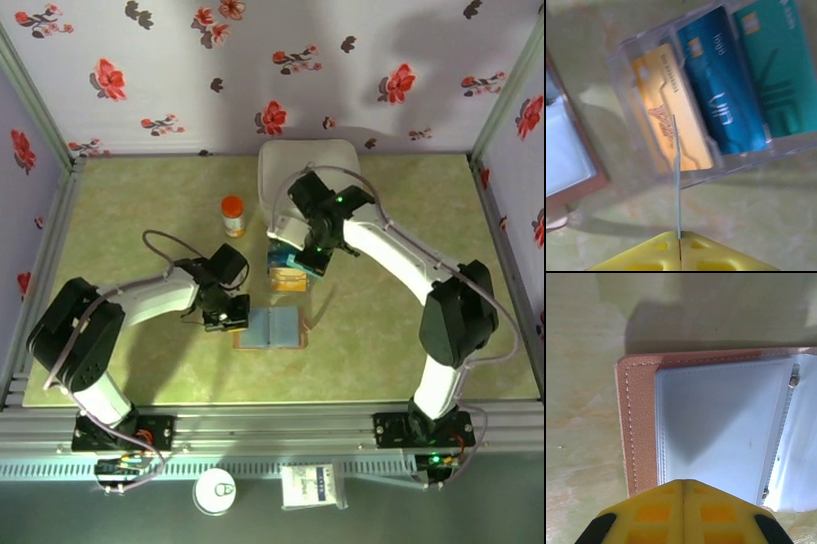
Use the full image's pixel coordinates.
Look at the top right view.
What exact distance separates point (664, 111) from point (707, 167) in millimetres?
48

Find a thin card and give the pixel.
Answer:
[676,182]

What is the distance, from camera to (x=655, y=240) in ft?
0.266

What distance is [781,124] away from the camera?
18.2 cm

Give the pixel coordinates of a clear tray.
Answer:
(619, 64)

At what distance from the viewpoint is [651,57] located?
0.173 m

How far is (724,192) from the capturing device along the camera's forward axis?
23.1 centimetres

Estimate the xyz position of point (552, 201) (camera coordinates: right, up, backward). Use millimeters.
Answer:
(-107, -54, -213)

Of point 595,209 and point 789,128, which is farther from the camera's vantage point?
point 595,209

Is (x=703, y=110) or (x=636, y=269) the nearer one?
(x=636, y=269)

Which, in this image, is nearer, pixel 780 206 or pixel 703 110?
pixel 703 110

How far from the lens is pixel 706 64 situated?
0.171 meters

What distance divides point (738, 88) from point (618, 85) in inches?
3.68

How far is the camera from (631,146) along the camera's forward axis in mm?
214

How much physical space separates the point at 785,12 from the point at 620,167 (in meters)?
0.160

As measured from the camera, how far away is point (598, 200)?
0.715ft

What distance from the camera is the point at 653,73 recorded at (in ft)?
0.577

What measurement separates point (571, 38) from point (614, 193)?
127mm

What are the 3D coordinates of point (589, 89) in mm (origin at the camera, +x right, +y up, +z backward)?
(-71, 36, -203)
